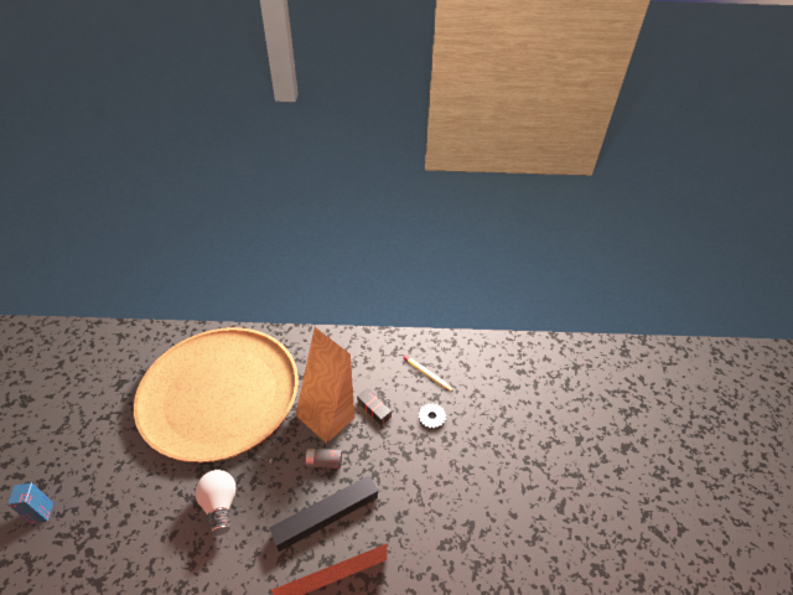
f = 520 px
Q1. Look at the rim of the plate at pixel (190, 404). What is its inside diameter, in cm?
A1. 24.5

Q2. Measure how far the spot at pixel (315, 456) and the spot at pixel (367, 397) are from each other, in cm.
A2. 12.7

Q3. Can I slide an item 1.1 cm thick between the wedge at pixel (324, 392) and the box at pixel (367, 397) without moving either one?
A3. Yes

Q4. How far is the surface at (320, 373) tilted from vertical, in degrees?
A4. 20

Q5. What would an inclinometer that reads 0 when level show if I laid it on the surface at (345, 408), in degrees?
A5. 90

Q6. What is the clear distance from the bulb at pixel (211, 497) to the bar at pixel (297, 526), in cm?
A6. 5.0

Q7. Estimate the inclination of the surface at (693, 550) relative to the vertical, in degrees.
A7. 90

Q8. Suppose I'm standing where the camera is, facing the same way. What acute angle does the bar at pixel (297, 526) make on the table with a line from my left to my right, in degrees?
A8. 30

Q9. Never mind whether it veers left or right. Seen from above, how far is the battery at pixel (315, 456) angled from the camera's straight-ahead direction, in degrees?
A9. 89

